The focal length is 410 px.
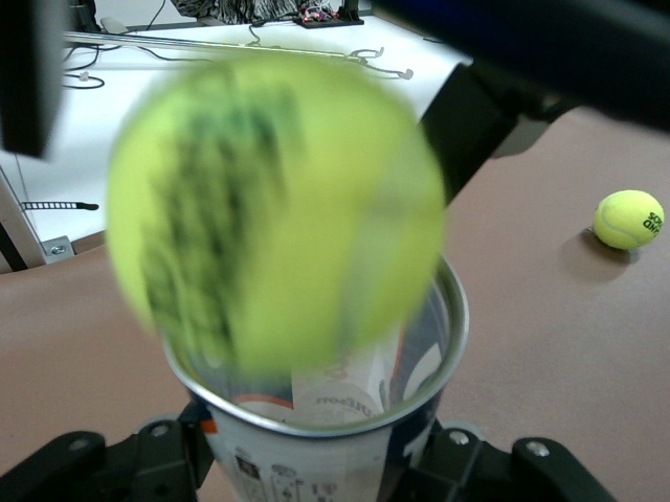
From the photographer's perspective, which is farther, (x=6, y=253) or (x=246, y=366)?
(x=6, y=253)

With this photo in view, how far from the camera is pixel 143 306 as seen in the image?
9.1 centimetres

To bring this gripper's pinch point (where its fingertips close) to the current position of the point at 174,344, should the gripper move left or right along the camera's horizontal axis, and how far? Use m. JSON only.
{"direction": "left", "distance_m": 0.030}

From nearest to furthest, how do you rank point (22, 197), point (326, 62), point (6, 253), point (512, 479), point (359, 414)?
point (326, 62) < point (512, 479) < point (359, 414) < point (6, 253) < point (22, 197)

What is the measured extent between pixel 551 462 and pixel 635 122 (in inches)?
3.19

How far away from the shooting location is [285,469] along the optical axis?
0.094 meters

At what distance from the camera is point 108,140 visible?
0.556 metres

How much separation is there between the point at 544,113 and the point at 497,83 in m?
0.014

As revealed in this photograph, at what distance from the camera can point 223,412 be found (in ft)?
0.294

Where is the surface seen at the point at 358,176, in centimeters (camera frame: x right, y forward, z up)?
(0.4, 8.3, 1.6)

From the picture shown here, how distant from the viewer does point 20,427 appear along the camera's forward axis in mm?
258

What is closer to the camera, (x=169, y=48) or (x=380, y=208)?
(x=380, y=208)

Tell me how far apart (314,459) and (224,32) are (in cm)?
108.3

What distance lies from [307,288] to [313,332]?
1.0cm

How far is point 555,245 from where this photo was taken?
0.462 meters

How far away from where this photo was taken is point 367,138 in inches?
3.27

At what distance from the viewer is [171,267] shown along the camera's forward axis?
8.4 centimetres

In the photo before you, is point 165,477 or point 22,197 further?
point 22,197

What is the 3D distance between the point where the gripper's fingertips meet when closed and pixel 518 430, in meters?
0.204

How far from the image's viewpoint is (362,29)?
3.557 feet

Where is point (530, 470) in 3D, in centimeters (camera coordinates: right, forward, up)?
(4.7, 9.8, -5.2)

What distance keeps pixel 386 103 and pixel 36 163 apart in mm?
570

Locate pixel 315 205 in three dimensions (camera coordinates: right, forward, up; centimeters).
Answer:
(-0.5, 8.1, 1.0)

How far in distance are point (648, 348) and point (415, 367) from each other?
34.4 cm

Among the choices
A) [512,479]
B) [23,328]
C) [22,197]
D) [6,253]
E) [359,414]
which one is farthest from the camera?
[22,197]

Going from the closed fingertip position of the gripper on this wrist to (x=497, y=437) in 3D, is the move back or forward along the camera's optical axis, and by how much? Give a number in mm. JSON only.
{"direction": "forward", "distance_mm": 125}

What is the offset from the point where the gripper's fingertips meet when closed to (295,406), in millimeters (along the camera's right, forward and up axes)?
(-7, 3, 0)
